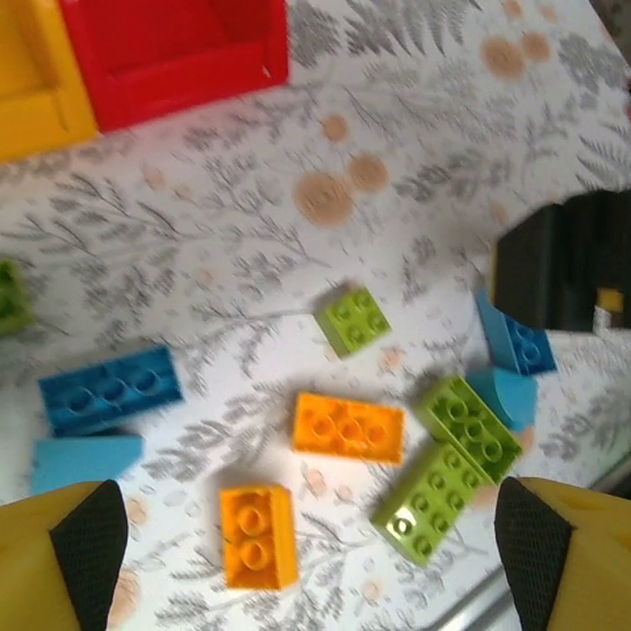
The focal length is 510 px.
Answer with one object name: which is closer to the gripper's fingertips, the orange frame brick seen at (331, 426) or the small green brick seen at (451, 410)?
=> orange frame brick
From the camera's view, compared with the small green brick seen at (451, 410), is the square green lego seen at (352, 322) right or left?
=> left
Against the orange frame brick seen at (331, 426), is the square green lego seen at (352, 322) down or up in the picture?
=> up
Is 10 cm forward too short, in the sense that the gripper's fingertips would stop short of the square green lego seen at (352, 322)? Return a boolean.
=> True
